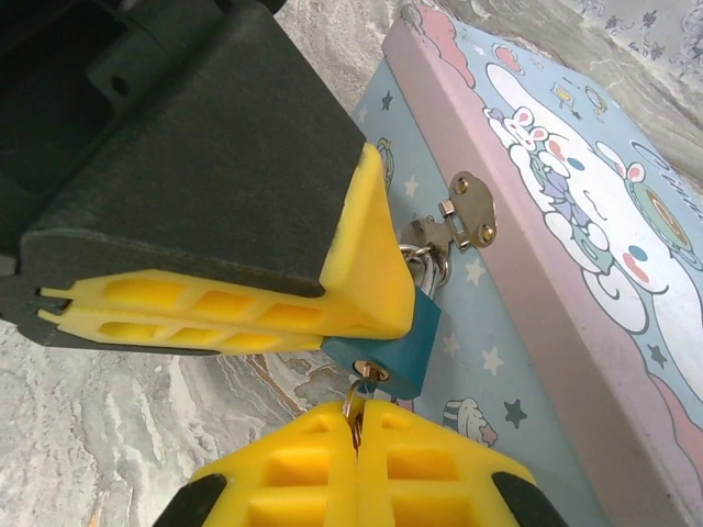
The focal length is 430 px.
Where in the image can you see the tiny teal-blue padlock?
(409, 335)

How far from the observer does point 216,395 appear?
17.1 centimetres

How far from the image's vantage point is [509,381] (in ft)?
0.313

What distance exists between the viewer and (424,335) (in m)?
0.107

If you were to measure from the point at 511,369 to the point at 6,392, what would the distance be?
0.581 feet

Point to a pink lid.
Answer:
(571,275)

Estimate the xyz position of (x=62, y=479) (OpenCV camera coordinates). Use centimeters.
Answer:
(-10.1, 7.5, 14.7)

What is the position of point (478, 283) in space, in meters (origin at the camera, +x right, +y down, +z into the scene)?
(0.030, 0.005, 0.105)

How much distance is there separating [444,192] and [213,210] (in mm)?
71

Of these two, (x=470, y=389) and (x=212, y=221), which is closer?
(x=212, y=221)

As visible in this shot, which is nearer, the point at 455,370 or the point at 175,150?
the point at 175,150

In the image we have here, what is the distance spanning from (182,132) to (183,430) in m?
0.135

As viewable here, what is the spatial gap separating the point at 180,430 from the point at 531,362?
13.2cm

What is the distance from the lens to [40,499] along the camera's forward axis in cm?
14.3

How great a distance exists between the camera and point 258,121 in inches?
2.80

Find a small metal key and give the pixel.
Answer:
[357, 395]

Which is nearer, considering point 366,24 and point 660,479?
point 660,479

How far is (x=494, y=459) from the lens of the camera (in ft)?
0.219

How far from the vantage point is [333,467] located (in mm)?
67

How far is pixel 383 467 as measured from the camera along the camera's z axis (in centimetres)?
6.6
